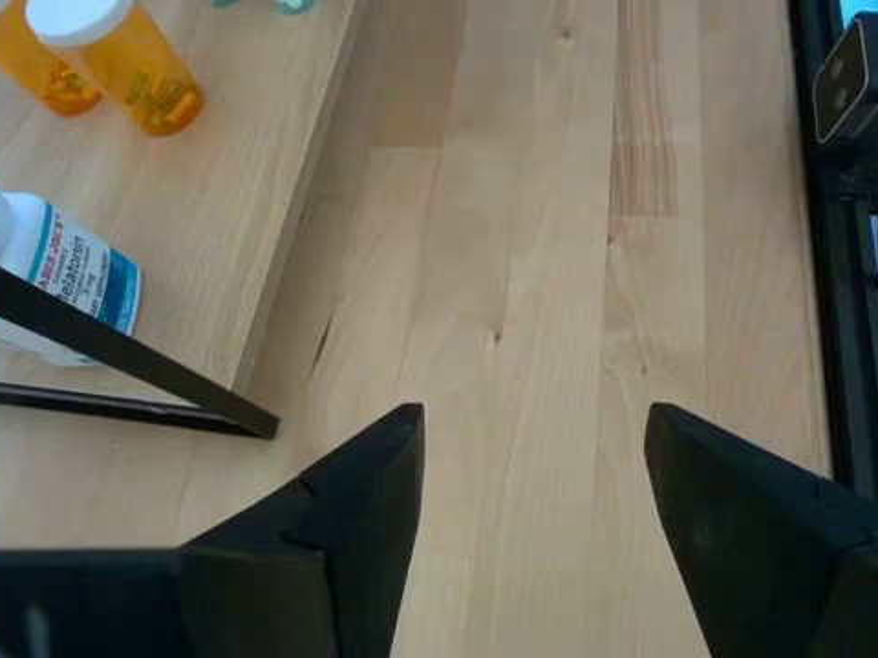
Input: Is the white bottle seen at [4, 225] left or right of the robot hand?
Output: left
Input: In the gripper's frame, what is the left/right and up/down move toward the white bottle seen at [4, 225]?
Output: 17.4 centimeters left, 2.2 centimeters up
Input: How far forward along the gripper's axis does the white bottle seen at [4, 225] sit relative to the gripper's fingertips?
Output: 10.6 centimeters
